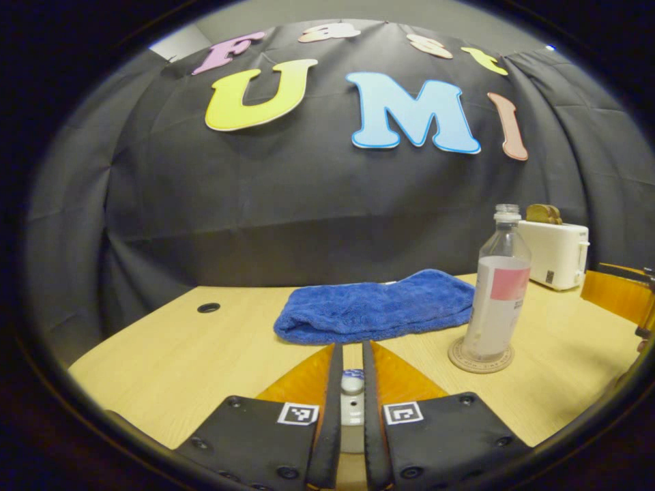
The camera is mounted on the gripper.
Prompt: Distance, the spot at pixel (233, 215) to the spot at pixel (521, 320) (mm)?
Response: I get 687 mm.

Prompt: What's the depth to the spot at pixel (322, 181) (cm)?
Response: About 51.5 cm from the camera.

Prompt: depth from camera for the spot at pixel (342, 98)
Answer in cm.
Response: 48.2 cm from the camera.

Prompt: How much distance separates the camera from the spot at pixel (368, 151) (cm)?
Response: Its depth is about 49.9 cm.

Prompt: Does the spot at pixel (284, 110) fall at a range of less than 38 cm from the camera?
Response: Nope.

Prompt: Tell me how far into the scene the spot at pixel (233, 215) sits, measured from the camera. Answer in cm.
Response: It's 53.6 cm away.

